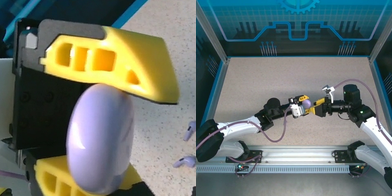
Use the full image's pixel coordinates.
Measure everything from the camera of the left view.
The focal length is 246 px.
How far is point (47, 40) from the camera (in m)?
0.120
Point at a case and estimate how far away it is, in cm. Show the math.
Pixel: (100, 138)
Endpoints: (93, 193), (106, 85)
Size in the image = sqrt((106 - 93)^2 + (193 - 85)^2) = 109 px
Real size ≈ 4.2 cm
Distance = focal length * real size / size in the image = 246 * 4.2 / 109 = 9.5 cm
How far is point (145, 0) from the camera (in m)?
0.710
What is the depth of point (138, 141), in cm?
43.6
